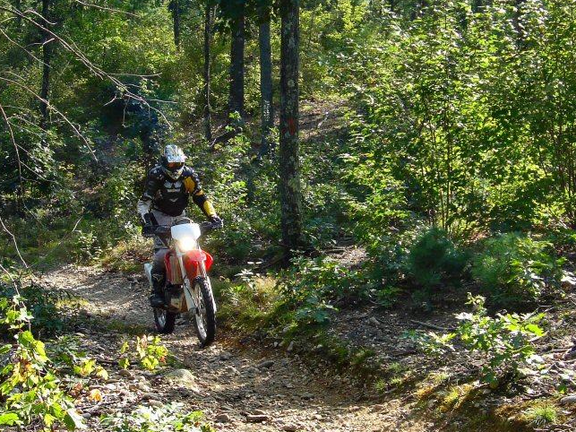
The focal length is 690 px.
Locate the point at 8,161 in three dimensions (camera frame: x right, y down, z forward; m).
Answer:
(-6.51, -1.26, 15.76)

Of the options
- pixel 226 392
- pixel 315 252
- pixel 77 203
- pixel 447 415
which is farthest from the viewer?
pixel 77 203

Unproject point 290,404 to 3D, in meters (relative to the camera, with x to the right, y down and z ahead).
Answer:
(0.02, 1.79, 6.62)

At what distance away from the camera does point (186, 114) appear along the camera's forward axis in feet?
92.1

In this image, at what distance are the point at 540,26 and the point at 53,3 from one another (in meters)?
20.3

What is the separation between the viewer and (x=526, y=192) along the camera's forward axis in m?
9.04

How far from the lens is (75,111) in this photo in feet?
83.0

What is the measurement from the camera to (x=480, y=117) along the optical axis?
29.7ft

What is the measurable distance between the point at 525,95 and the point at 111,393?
20.1 ft

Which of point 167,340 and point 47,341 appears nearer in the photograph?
point 47,341

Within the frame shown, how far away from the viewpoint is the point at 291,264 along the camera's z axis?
10406 mm

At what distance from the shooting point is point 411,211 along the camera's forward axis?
9.88 metres

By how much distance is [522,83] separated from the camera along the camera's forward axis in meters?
8.84

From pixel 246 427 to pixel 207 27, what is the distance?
1708 centimetres

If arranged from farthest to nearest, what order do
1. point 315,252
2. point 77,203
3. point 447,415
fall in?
point 77,203 > point 315,252 > point 447,415

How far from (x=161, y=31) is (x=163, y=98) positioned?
902 cm

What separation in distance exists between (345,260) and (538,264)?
12.5 feet

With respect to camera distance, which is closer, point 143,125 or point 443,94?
point 443,94

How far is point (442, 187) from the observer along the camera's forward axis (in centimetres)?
941

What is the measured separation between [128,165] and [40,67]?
539 cm

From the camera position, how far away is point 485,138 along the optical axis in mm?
8971

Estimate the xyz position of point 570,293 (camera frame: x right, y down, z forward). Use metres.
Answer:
(2.89, 0.79, 7.19)
